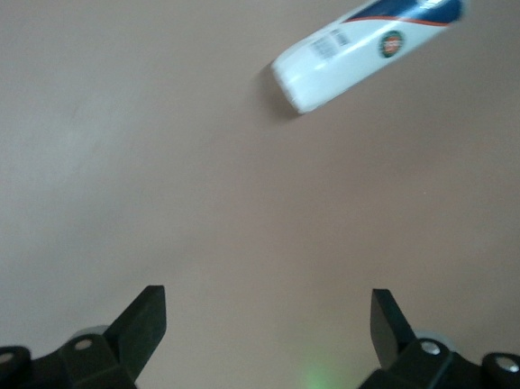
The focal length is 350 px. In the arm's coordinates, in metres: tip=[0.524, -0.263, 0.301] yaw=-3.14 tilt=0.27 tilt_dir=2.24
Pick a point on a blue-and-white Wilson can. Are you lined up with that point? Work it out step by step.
Blue-and-white Wilson can: at (415, 10)
Going straight down, the gripper lands at: (242, 156)
Offset right in the image ~ 0.186 m
Offset up in the image ~ 0.166 m
Image right, in the arm's axes = (cos(yaw), sin(yaw)) = (cos(-3.14), sin(-3.14)) = (-1.000, -0.002)
Image up, in the arm's axes = (-sin(yaw), cos(yaw)) = (0.002, -1.000)
Move = offset right * image right + offset up * image up = 0.186 * (-1.000, -0.002) + 0.166 * (0.002, -1.000) = (-0.186, -0.166) m
Goal = tip + move = (0.524, -0.263) + (-0.186, -0.166) = (0.338, -0.429) m
Length of the move = sqrt((-0.186)**2 + (-0.166)**2) = 0.249 m
Lined up (within 0.02 m)? 0.249 >= 0.02, so no
